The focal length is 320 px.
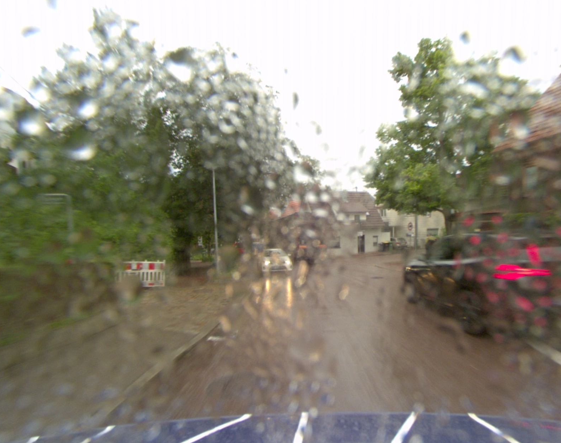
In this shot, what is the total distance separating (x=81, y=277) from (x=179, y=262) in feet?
47.1

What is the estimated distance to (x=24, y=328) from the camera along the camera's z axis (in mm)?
4502

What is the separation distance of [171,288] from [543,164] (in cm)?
1617

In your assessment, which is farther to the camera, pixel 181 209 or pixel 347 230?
pixel 347 230

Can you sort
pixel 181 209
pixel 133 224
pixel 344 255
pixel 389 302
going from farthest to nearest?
pixel 344 255, pixel 181 209, pixel 133 224, pixel 389 302

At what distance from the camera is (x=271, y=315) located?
25.4 feet

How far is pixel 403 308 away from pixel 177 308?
6.16 meters

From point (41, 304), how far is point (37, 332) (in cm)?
39

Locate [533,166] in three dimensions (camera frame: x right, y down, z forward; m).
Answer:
(10.74, -2.32, 13.09)

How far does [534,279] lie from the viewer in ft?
11.9

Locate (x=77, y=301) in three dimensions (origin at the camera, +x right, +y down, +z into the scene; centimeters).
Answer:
(-334, 136, 562)

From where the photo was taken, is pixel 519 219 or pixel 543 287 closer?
pixel 543 287

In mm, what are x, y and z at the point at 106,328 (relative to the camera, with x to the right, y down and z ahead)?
(-3187, 2017, 6168)

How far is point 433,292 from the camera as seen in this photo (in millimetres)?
6104

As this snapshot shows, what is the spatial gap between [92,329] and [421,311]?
21.3 ft

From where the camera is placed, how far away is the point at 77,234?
11825 mm

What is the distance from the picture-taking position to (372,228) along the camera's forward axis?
3498 cm

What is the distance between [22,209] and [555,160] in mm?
19762

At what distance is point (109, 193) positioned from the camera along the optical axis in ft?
42.5

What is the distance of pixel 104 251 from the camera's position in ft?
39.5

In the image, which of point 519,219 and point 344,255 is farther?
point 344,255

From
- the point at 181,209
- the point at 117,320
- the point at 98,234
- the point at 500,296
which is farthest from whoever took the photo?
the point at 181,209

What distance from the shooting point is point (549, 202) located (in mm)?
12519
